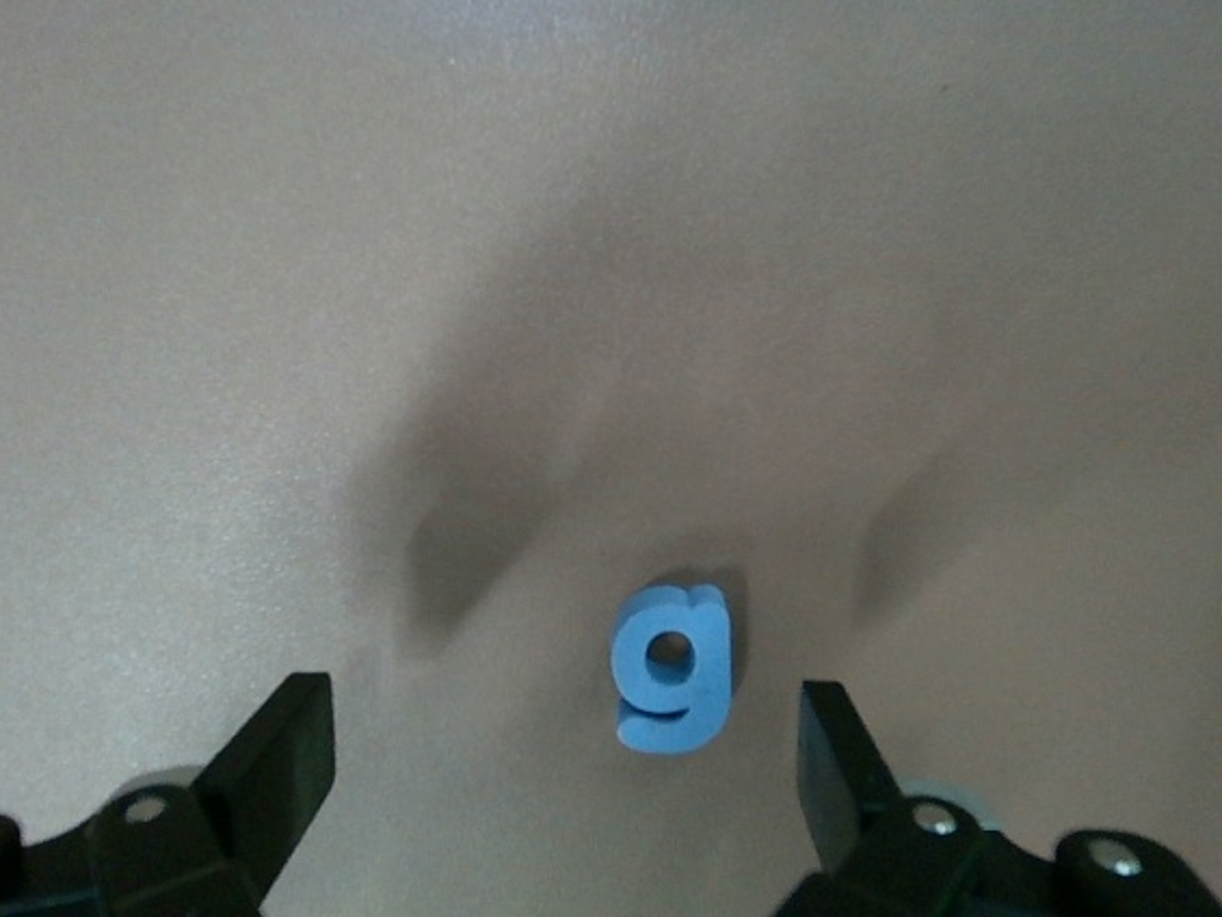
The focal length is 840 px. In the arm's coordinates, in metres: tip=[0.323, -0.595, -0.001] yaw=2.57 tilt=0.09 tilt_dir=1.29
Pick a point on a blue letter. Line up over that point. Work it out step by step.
Blue letter: at (678, 701)
Spot straight below the gripper: (567, 699)
Gap right in the image ≈ 0.023 m
Gap up in the image ≈ 0.004 m
Image right, in the arm's axes = (cos(yaw), sin(yaw)) = (cos(2.57), sin(2.57)) = (-0.841, 0.541)
Image up, in the arm's axes = (-sin(yaw), cos(yaw)) = (-0.541, -0.841)
Move = gap right * image right + gap up * image up = 0.023 * (-0.841, 0.541) + 0.004 * (-0.541, -0.841) = (-0.022, 0.009) m
Goal = tip + move = (0.323, -0.595) + (-0.022, 0.009) = (0.301, -0.586) m
Length of the move = sqrt((-0.022)^2 + 0.009^2) = 0.024 m
Already lined up (within 0.02 m)? 0.024 >= 0.02, so no
